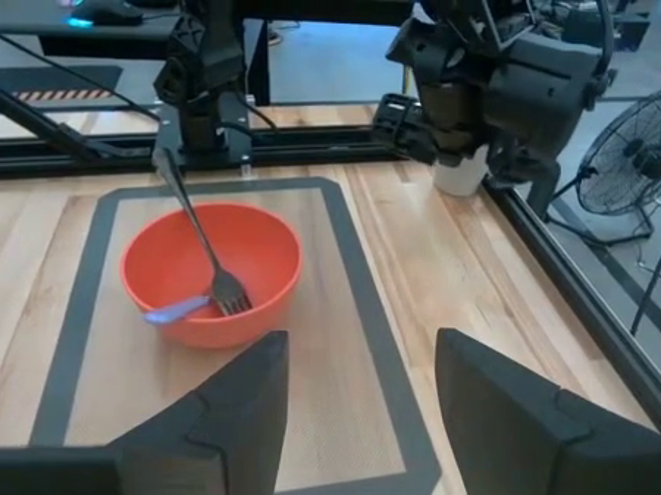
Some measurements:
Input: Which way should the camera turn, right or left, for the metal fork at (229, 295) to leave the frame before whatever is at the centre of the current view does?
Options: left | right
Output: right
Input: Would a gripper entering from the right border of the photo reach the metal fork at (229, 295) sooner than one entering from the left border?
Options: no | yes
Output: no
